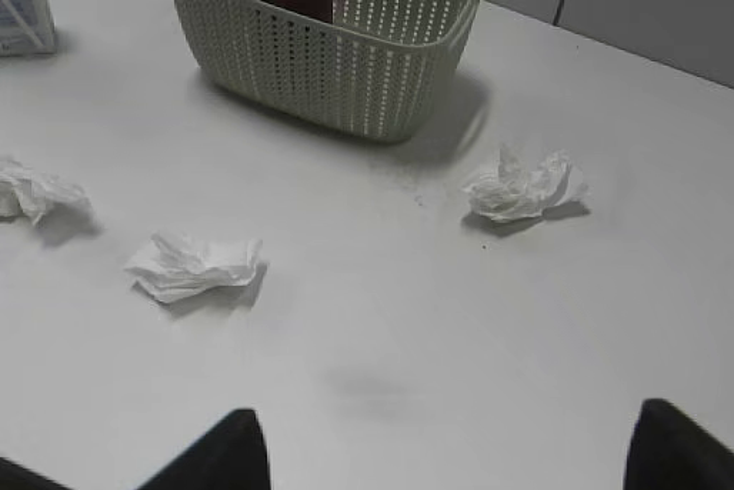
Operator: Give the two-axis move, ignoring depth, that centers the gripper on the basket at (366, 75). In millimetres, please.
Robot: left 50, up 27
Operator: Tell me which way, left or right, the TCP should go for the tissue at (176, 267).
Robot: left
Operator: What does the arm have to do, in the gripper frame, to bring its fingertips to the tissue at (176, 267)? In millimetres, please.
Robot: left 153, down 68, forward 283
